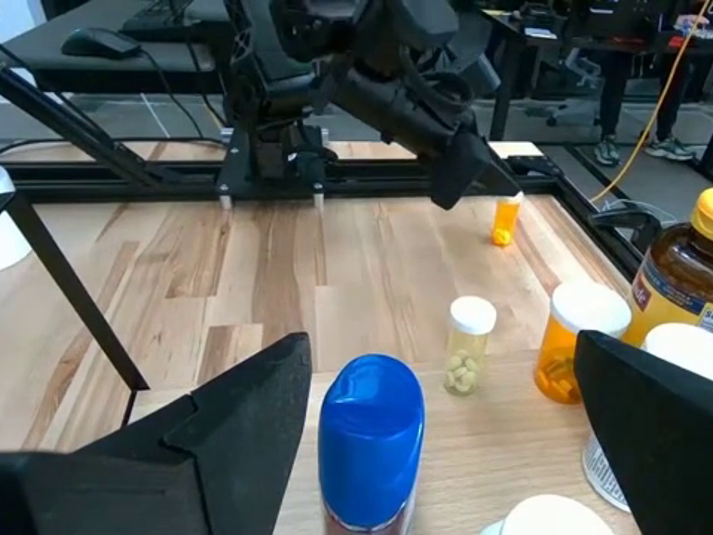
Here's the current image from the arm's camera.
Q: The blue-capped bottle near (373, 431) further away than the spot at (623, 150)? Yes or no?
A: No.
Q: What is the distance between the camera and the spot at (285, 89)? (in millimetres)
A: 502 mm.
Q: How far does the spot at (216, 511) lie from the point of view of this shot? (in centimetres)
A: 6.6 cm.
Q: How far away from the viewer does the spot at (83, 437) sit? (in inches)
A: 13.0 in.
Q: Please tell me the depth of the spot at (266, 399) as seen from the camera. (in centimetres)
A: 8.1 cm.
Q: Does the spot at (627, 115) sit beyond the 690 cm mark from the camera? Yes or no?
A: No.
